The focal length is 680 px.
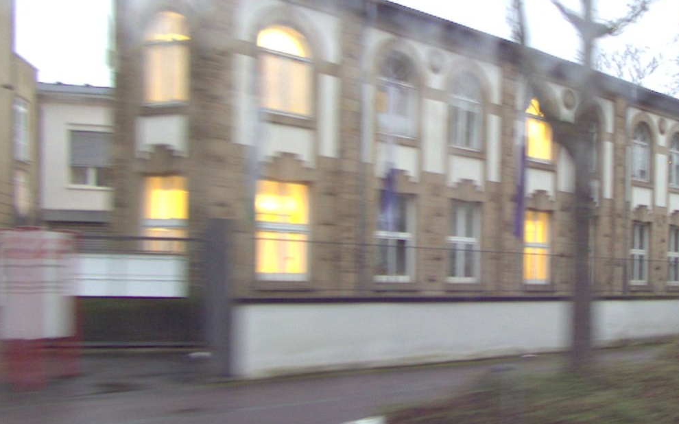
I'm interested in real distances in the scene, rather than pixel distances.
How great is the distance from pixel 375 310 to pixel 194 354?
120 inches

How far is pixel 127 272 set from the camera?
11.4 metres

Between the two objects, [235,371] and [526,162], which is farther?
[526,162]

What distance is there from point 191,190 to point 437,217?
6.55 m

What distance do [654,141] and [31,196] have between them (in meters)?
25.4

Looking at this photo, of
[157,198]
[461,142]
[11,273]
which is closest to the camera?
[11,273]

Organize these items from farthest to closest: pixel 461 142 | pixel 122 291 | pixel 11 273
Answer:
pixel 461 142, pixel 122 291, pixel 11 273

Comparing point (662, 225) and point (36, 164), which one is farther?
point (36, 164)

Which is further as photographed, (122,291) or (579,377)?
(122,291)

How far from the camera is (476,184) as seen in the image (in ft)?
62.6

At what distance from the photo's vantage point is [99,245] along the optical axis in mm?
11642

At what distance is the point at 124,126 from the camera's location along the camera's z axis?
53.1ft

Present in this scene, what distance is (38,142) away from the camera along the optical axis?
105ft

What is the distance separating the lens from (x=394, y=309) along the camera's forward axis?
10055 millimetres

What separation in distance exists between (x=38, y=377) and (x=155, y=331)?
3495 mm

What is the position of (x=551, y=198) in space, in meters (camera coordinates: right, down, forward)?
(6.64, -0.44, 20.73)

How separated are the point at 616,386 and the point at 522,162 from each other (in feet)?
23.4

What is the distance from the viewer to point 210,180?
15.1m

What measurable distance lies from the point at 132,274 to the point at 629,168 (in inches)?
700

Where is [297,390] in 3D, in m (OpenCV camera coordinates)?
(-0.51, 2.14, 8.51)

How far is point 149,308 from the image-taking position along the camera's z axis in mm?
11830

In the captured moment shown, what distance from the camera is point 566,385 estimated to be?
243 inches

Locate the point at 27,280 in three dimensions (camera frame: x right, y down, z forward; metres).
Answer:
(-3.43, 0.76, 8.25)
